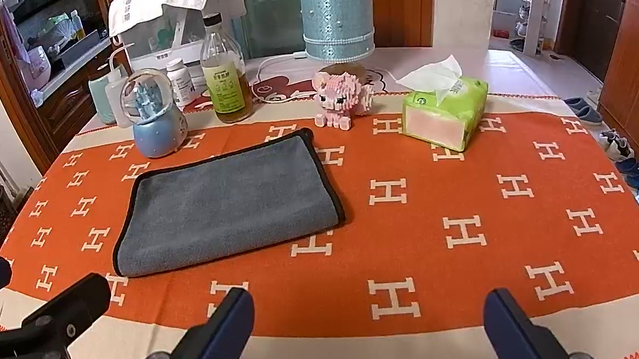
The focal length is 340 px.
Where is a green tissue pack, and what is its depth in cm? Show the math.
Location: (448, 123)
Edge pixels: (406, 95), (479, 119)
Size in pixels = sqrt((479 - 406)^2 + (119 - 95)^2) = 77 px
Real size: about 11.3 cm
Distance = focal length * real size / size in pixels = 340 * 11.3 / 77 = 49.9 cm
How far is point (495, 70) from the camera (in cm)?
68.9
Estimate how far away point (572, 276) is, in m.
0.325
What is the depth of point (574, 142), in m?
0.494
